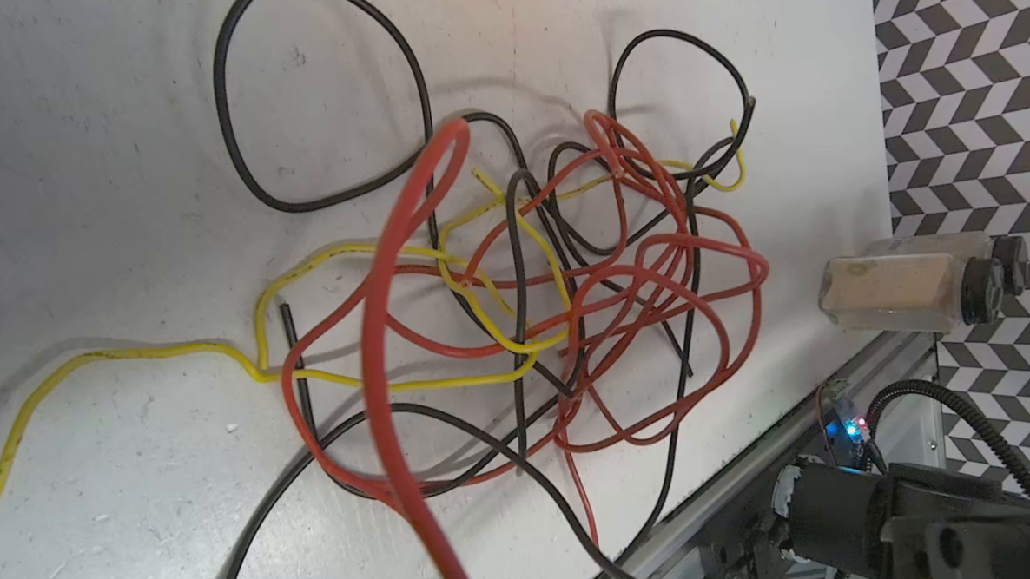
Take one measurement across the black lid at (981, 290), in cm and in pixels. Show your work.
Actual size ≈ 4.0 cm
Edges: (981, 259), (981, 323)
Apparent size = 323 − 259 = 64 px
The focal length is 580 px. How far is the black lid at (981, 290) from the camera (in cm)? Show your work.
Distance from the camera = focal length × actual size / apparent size = 580 × 4.0 / 64 = 36.2 cm
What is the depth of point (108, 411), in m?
0.176
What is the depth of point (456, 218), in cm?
25.3
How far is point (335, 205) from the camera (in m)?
0.224
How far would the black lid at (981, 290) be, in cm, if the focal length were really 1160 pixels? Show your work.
Distance from the camera = focal length × actual size / apparent size = 1160 × 4.0 / 64 = 72.5 cm
